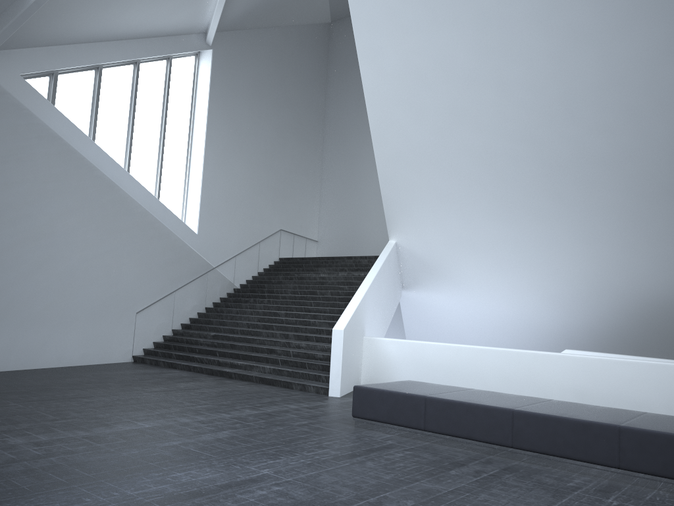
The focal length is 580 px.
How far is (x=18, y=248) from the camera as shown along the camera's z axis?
478 inches

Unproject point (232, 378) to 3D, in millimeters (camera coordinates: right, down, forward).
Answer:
(-2307, 2755, 12826)

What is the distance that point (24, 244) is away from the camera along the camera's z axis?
1227 centimetres

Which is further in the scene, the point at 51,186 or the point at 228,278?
the point at 228,278

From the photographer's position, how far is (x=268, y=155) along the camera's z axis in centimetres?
2165

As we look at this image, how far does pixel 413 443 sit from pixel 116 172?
35.3 feet

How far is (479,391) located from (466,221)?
261 inches

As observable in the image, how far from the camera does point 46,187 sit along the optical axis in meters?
12.7

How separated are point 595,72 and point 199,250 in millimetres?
12180

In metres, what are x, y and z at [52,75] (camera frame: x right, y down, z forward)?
(-6.59, -4.10, 13.51)

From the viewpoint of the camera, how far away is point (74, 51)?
1341cm

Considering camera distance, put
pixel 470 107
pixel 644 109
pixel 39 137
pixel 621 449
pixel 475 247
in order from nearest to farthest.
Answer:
pixel 621 449
pixel 644 109
pixel 470 107
pixel 39 137
pixel 475 247

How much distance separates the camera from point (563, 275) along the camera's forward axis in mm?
13454

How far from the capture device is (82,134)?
44.8 feet

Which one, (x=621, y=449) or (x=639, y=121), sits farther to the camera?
(x=639, y=121)

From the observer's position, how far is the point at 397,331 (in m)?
22.5

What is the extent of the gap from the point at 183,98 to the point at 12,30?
757cm

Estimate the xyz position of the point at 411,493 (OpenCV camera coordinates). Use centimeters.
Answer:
(66, 214, 518)

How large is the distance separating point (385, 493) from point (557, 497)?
5.26 ft

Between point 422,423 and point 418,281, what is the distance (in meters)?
10.3

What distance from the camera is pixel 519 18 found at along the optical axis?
9628 mm

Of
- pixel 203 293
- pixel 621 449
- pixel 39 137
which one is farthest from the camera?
pixel 203 293

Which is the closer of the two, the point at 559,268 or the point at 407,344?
the point at 407,344
